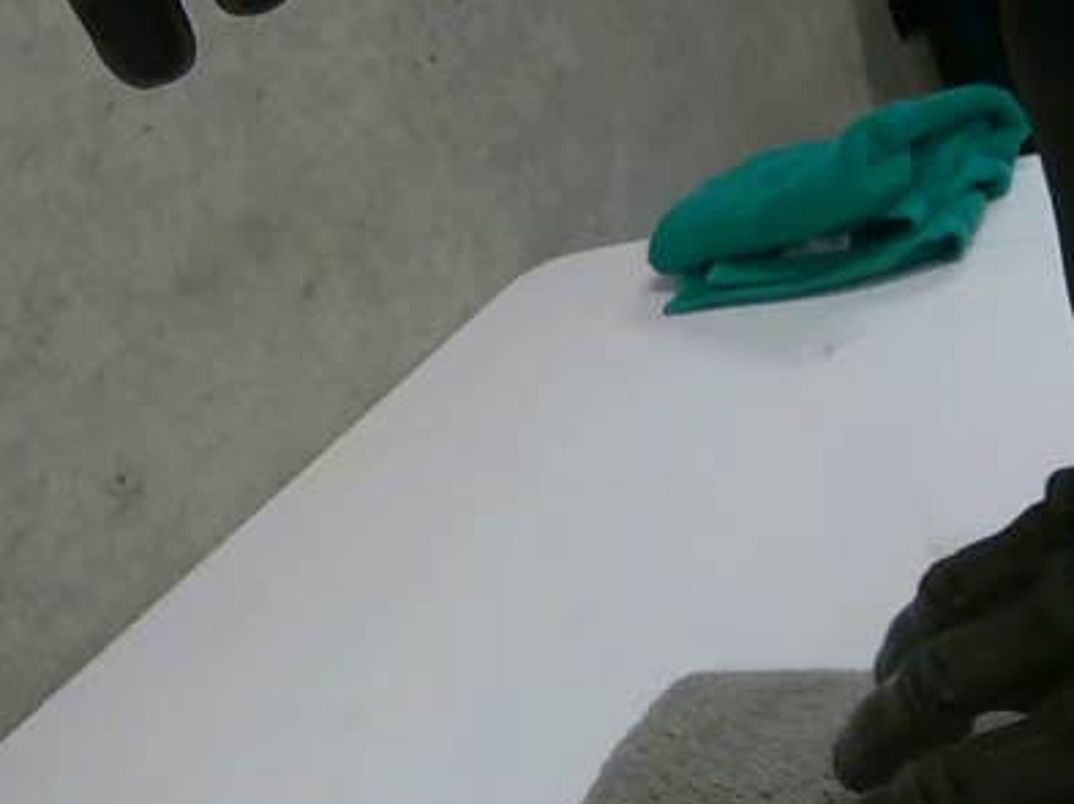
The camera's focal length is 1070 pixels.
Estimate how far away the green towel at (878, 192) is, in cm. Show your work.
Real span ≈ 24.5 cm
Endpoints: (651, 253), (1014, 157)
Apparent span = sqrt((1014 - 651)^2 + (253 - 157)^2) = 375 px
Depth = focal length * real span / apparent span = 1070 * 24.5 / 375 = 69.9 cm
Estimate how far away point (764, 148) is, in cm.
138.3
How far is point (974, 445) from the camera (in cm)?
46.1
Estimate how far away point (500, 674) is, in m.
0.456
